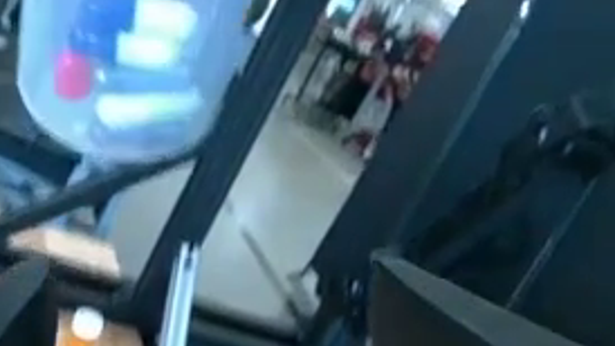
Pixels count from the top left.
From the viewpoint of this photo, the surface at (584, 239) is 2.74 m away.
In the real scene, the surface at (515, 281) and the surface at (371, 59) are separated by 2.48 m, point to point.
Measured from the camera, the surface at (515, 281) is 2.88 m away.
Measured from the camera, the surface at (371, 59) is 5.04 m away.
Checking the surface at (308, 169) against the surface at (230, 293), the farther from the camera turns out to be the surface at (308, 169).
